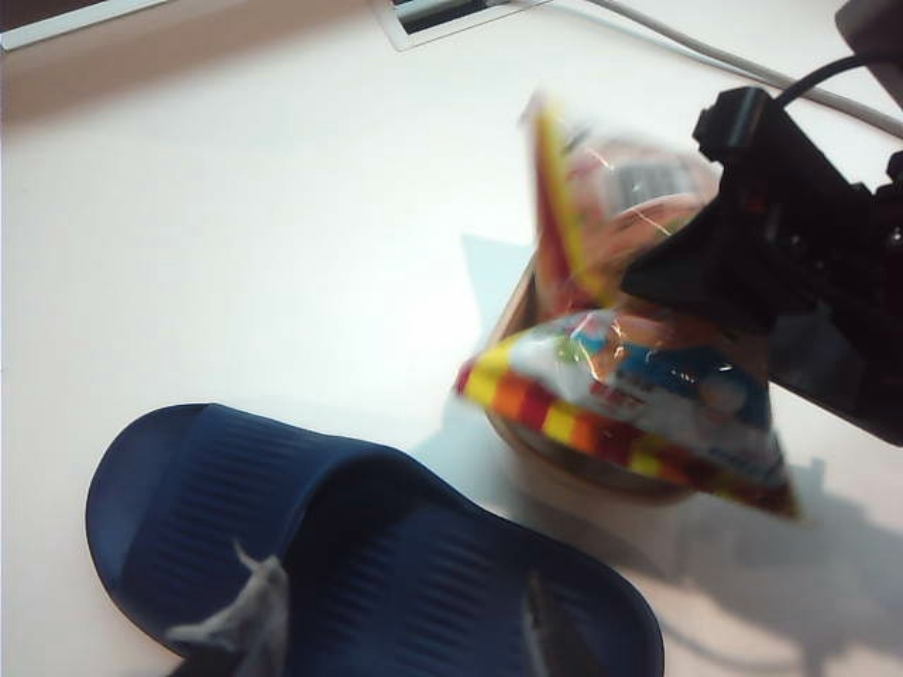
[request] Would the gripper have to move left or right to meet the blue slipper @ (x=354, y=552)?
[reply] Left.
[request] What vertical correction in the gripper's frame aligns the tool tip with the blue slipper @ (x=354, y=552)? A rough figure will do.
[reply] 6 in down.
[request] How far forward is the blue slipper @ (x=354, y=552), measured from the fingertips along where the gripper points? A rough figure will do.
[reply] 6 in.
